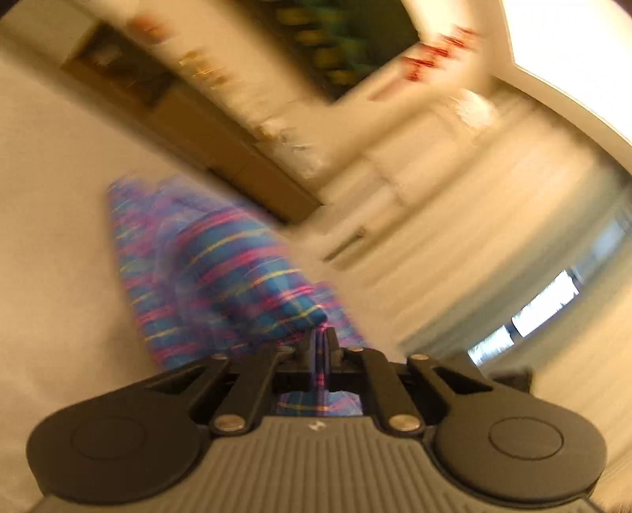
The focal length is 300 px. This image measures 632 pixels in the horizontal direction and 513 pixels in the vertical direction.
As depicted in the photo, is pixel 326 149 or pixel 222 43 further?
pixel 326 149

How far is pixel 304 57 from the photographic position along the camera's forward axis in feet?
4.347

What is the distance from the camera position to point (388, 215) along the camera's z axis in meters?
2.095

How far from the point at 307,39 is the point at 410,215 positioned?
1.389 meters

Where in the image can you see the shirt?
(237, 268)

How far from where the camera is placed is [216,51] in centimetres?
120.1

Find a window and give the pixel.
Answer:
(545,304)

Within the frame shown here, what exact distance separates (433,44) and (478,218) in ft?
4.288

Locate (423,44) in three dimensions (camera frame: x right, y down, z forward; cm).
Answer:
(69.1, -148.4, 144.4)

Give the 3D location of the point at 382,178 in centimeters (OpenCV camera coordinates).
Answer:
(43.0, -61.1, 189.9)

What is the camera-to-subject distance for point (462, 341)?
1.741 meters

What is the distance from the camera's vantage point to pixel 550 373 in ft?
4.607

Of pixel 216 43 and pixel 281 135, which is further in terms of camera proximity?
pixel 281 135

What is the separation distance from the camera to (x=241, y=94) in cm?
136.9

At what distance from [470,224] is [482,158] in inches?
21.55

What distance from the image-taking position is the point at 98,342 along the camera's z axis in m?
0.127

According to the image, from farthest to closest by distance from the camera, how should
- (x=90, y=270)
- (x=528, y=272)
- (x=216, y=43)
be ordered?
(x=528, y=272) > (x=216, y=43) > (x=90, y=270)

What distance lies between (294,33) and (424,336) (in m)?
1.968

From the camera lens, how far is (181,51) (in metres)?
1.111
